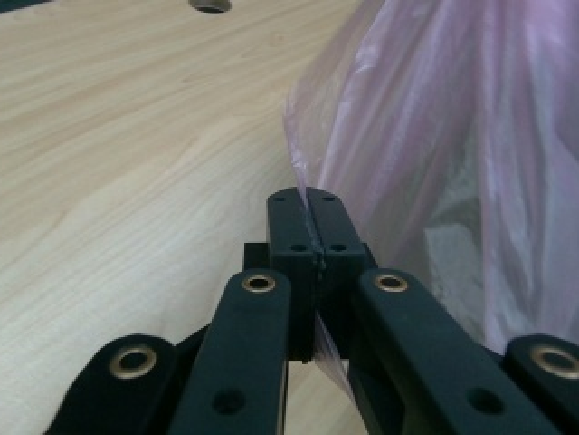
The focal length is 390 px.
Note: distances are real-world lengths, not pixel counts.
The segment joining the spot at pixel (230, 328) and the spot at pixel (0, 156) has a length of 283 mm.
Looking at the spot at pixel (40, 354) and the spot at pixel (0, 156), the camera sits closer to the spot at pixel (40, 354).
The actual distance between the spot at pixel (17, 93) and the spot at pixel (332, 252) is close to 331 mm.
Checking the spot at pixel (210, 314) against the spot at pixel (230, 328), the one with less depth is the spot at pixel (230, 328).
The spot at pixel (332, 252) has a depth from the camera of 86 mm.
